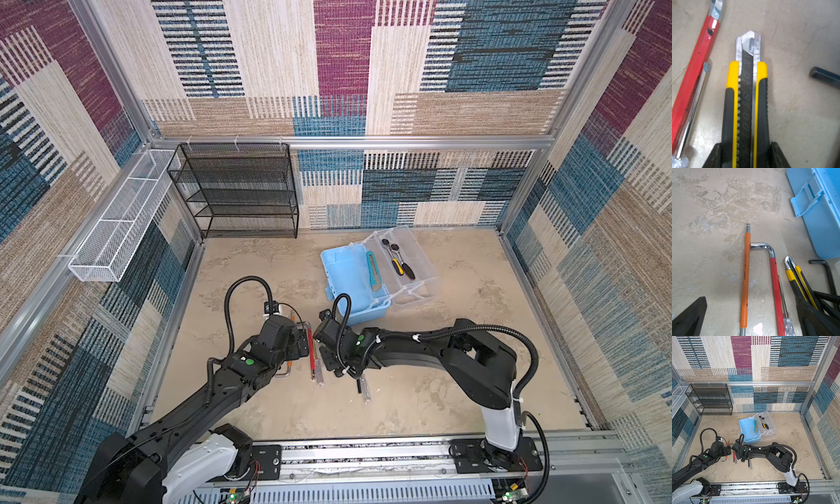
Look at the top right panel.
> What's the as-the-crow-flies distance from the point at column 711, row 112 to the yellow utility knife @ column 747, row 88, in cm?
Somewhere around 3.6 centimeters.
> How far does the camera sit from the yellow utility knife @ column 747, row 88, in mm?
Its depth is about 93 millimeters.
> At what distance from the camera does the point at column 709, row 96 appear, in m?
It's roughly 0.103 meters from the lens.
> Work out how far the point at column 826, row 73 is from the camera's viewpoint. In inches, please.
Estimated at 3.8 inches.
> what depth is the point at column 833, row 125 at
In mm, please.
Roughly 102 millimeters.
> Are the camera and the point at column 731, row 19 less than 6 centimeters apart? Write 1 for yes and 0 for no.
0
